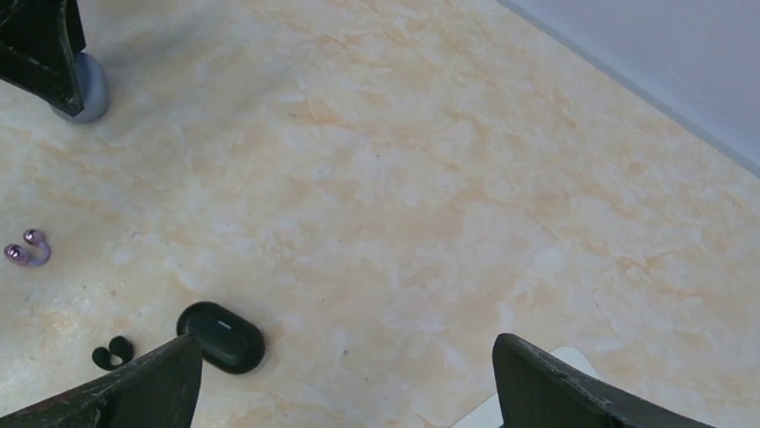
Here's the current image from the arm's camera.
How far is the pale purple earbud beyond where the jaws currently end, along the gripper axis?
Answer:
around 171 millimeters
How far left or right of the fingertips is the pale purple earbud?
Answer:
253 millimeters to the left
